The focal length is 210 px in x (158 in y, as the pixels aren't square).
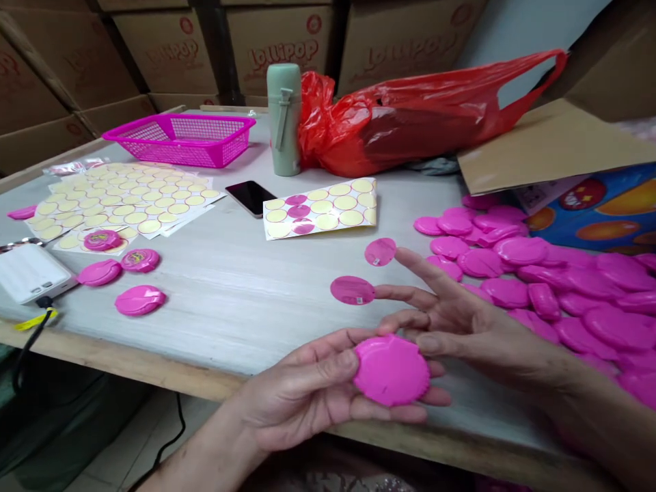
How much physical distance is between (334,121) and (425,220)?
0.316 metres

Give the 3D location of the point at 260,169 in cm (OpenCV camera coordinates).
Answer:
(-18.2, -27.6, 55.7)

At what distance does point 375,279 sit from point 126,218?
472 millimetres

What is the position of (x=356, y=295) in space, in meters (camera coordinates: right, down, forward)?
(0.025, 0.060, 0.204)

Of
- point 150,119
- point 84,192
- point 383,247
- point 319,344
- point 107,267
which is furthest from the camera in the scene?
point 150,119

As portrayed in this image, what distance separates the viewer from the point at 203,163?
1.685ft

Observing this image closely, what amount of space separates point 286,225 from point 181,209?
22.7 centimetres

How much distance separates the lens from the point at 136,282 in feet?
0.915

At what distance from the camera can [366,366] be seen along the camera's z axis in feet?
0.517

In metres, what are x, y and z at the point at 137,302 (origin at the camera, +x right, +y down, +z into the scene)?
(-0.254, 0.100, 0.244)

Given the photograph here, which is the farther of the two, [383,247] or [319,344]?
[383,247]

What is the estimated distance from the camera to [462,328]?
0.209 metres

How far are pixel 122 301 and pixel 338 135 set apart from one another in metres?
0.535

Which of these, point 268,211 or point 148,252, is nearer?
point 148,252

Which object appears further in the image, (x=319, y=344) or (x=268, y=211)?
(x=268, y=211)

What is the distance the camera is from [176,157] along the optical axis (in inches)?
19.87

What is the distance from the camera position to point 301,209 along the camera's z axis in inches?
15.57

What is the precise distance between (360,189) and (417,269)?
268 mm

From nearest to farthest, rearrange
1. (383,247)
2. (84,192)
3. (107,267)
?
(383,247) → (107,267) → (84,192)

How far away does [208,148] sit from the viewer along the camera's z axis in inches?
18.55

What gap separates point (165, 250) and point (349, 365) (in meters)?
0.356

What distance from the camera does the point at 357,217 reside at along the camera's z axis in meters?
0.390

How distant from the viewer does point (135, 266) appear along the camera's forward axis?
0.921ft
